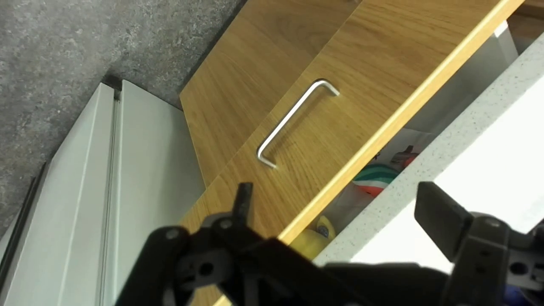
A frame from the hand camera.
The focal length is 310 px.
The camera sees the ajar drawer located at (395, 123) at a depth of 26.8 centimeters.
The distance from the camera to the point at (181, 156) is 76.8 centimeters.
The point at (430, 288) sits 8.6 centimeters from the camera.
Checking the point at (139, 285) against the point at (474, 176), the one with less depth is the point at (139, 285).
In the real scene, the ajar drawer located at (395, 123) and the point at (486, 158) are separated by 9.5 centimeters, point to point.
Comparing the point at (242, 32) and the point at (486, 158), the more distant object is the point at (242, 32).
